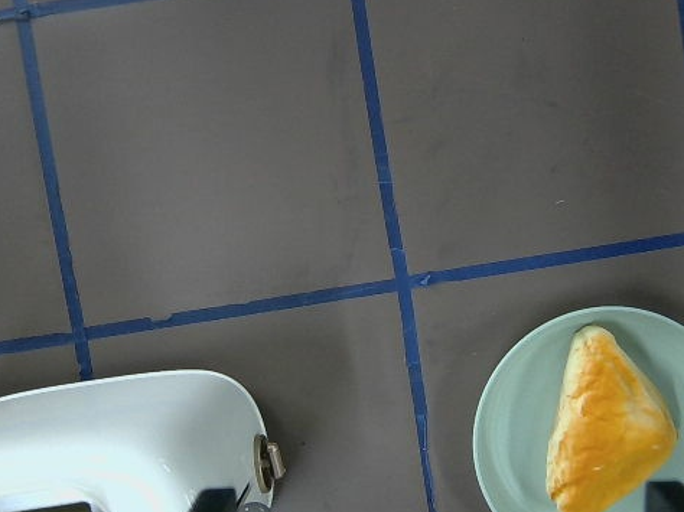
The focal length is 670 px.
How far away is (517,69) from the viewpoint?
483 mm

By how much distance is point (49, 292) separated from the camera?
1.690 feet

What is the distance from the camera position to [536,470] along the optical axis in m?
0.501

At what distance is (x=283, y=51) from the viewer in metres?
0.491

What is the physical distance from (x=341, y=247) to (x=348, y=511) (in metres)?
0.204

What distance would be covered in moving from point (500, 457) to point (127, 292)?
0.306 m

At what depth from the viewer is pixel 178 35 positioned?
495 millimetres

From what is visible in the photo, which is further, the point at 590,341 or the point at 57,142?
the point at 57,142

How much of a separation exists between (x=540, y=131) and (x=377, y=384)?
0.226 m

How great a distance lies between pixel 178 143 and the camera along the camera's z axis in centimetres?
50.1

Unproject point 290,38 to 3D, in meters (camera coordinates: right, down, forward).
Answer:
(-0.037, -0.159, 0.490)

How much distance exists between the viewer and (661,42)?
0.475m

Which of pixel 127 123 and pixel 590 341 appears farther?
pixel 127 123

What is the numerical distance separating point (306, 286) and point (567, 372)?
8.02 inches

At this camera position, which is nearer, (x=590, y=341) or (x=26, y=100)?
(x=590, y=341)

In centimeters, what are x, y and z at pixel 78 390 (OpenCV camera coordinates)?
(-19.1, 9.8, 50.1)

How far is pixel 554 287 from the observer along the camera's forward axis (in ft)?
1.622

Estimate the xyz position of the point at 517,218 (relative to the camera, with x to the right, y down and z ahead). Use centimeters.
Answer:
(13.1, -2.8, 49.2)

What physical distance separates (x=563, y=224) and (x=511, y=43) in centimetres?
13.9

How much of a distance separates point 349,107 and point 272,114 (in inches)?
2.27

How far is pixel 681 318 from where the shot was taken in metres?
0.491
